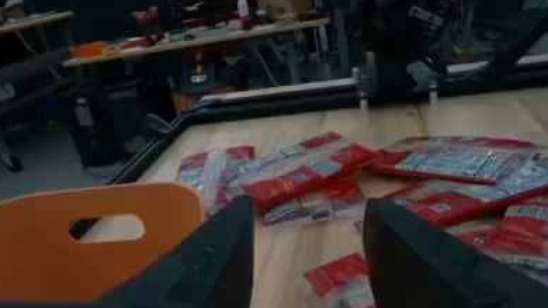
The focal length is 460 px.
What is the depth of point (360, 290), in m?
0.344
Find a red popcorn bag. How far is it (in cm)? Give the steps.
Position in the image: (325, 158)
Edges: (246, 192), (356, 144)
Size in the image = √((356 - 246)² + (192 - 144)²) = 120 px
Physical size ≈ 14.2 cm
Distance from the camera = focal length × physical size / size in the image = 460 × 14.2 / 120 = 54.4 cm
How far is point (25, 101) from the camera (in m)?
4.128
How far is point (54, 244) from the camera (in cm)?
33.4
